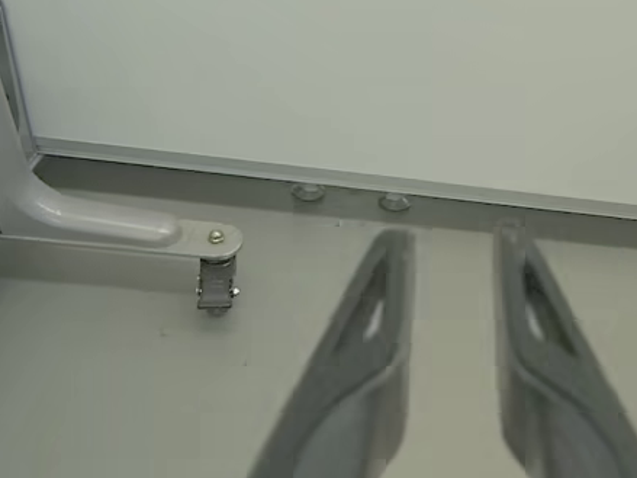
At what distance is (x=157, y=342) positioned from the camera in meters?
0.616

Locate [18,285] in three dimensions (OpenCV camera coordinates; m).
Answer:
(-0.259, 0.041, 0.663)

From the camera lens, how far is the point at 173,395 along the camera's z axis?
0.580 m

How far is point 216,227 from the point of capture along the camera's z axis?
0.674m

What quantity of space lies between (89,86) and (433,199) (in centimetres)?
38.5

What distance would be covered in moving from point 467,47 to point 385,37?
82mm

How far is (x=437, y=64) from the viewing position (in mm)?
711

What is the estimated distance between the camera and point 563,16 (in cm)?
66.0

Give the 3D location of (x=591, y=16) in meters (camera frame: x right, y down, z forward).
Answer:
(0.261, -0.215, 0.656)

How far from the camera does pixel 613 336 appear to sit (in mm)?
668

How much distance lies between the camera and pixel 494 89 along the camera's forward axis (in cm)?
71.8

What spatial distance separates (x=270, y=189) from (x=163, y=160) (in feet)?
0.391

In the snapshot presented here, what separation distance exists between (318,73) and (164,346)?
1.022ft

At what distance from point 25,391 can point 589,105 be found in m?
0.583

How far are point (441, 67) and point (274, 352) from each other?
12.89 inches

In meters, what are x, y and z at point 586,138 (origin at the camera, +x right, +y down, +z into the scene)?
(0.290, -0.110, 0.740)

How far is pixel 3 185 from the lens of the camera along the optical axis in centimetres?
67.2

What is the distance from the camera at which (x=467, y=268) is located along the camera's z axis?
74.6 centimetres
